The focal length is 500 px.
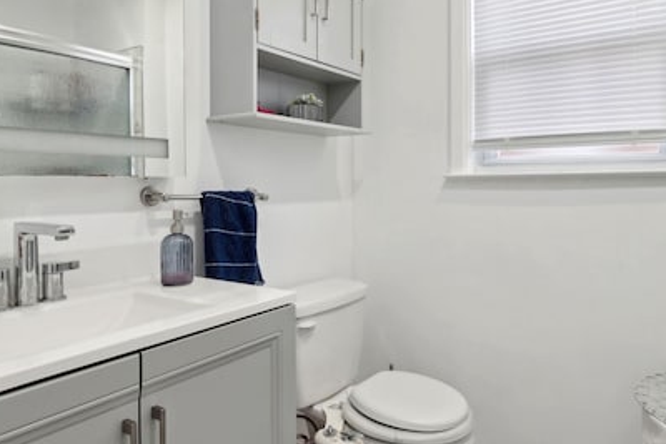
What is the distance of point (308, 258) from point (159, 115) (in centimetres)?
83

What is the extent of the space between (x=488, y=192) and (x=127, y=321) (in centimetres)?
129

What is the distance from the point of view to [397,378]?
1.77 m

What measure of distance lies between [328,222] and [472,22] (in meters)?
1.02

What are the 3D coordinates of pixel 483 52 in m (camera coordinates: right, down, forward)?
(0.61, -0.68, 1.92)

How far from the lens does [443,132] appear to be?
1.99 meters

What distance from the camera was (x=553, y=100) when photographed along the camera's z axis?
1774 millimetres

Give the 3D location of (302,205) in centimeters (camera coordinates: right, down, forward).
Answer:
(-12, -7, 204)

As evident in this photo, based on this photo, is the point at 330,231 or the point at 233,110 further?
the point at 330,231

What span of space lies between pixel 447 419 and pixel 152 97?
4.19 feet

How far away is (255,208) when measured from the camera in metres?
1.69

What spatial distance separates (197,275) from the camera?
168cm

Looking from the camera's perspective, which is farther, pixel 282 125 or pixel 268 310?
pixel 282 125

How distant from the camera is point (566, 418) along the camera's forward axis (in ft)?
5.78

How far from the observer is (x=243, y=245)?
1.65m

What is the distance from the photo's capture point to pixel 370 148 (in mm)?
2218

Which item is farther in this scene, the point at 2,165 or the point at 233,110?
the point at 233,110

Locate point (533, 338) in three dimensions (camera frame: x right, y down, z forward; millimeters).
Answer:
(747, 431, 1821)

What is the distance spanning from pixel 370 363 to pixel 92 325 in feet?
4.15

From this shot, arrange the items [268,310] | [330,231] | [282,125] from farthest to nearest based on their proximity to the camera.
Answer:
[330,231], [282,125], [268,310]

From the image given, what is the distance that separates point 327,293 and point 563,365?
2.91 feet

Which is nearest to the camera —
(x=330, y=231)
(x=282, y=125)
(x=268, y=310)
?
(x=268, y=310)

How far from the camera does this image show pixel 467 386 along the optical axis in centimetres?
199
